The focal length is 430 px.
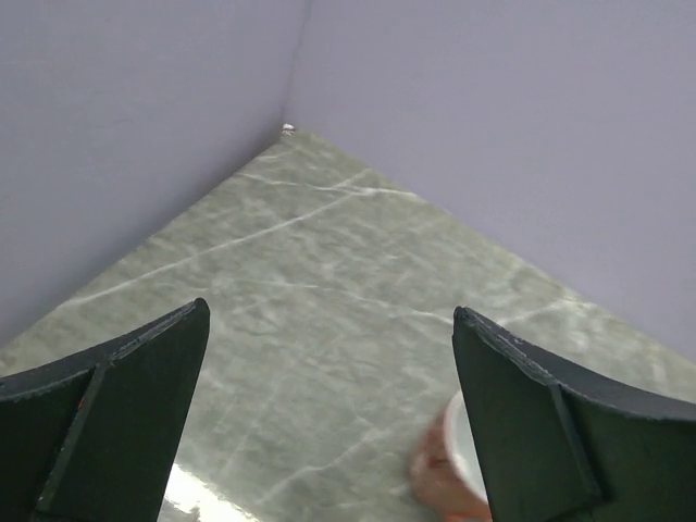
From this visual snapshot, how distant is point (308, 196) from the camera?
50.4 centimetres

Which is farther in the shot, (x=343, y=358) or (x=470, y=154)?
(x=470, y=154)

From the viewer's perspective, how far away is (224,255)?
42.2cm

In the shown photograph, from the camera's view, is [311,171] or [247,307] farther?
[311,171]

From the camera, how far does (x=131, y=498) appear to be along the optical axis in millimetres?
98

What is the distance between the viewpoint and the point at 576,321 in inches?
19.92

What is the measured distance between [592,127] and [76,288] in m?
0.508

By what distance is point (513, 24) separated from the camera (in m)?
0.400

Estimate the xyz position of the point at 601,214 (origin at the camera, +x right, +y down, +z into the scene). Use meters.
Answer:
(0.283, -0.054, 0.468)

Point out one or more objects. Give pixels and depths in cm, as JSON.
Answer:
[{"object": "dark pink cup", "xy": [446, 462], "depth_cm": 26.6}]

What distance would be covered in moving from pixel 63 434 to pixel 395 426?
0.325 metres

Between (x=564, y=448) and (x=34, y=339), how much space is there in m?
0.380

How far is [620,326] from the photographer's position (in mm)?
522

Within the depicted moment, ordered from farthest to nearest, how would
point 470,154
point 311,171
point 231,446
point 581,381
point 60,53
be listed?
1. point 311,171
2. point 470,154
3. point 231,446
4. point 60,53
5. point 581,381

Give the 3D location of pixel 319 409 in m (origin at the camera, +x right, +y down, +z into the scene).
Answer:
(-0.023, 0.122, 0.357)

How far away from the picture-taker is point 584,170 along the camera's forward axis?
0.449 metres

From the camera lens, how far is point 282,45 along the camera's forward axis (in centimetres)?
47.9

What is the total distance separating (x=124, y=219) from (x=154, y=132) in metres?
0.086
